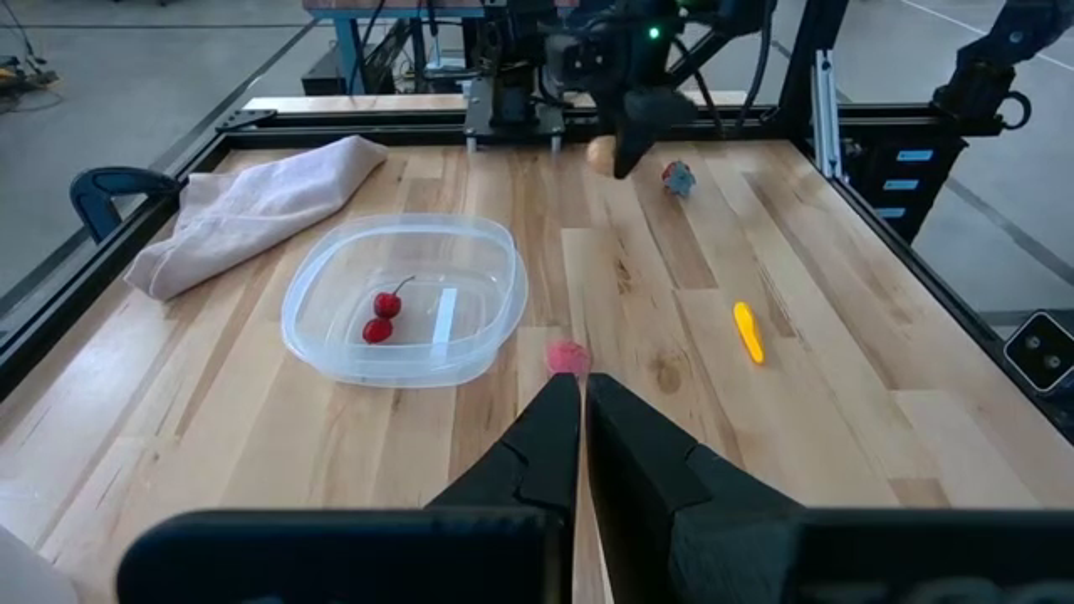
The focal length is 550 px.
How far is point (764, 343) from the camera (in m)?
0.425
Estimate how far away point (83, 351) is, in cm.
41.5
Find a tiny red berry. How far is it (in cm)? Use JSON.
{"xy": [378, 328], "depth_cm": 42.5}
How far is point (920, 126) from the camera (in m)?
0.713
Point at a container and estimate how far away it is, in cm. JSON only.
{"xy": [448, 250], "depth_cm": 51.8}
